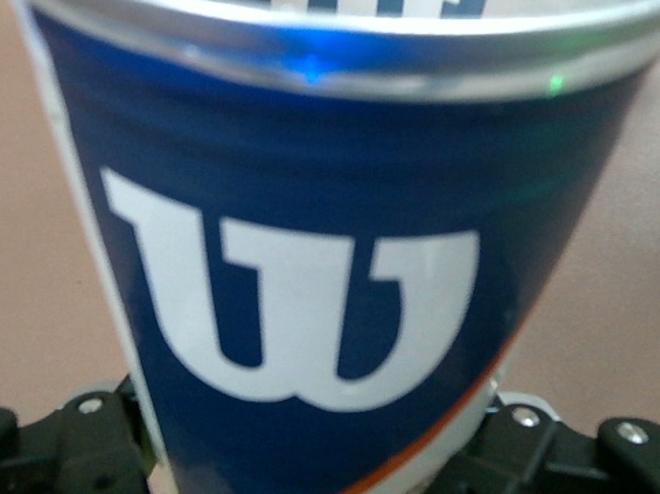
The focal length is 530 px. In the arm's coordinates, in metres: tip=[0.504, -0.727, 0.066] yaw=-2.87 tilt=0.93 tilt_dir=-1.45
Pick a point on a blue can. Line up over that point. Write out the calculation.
Blue can: pixel (340, 70)
Going straight down, the gripper lands at: (291, 451)
Offset right in the image: about -0.013 m, after correcting for the viewing angle (in raw pixels, the point is right of the landing spot)
Offset up in the image: about -0.029 m, after correcting for the viewing angle (in raw pixels, the point is above the landing spot)
Image right, in the arm's axes = (cos(yaw), sin(yaw)) = (cos(-2.87), sin(-2.87)) = (-0.963, -0.268)
Image up, in the arm's axes = (-sin(yaw), cos(yaw)) = (0.268, -0.963)
Move = offset right * image right + offset up * image up = -0.013 * (-0.963, -0.268) + (-0.029) * (0.268, -0.963) = (0.005, 0.031) m
New position = tip + move = (0.504, -0.727) + (0.005, 0.031) = (0.509, -0.696) m
Distance to move = sqrt(0.005^2 + 0.031^2) = 0.031 m
Lined up already (within 0.02 m)? 0.031 >= 0.02, so no
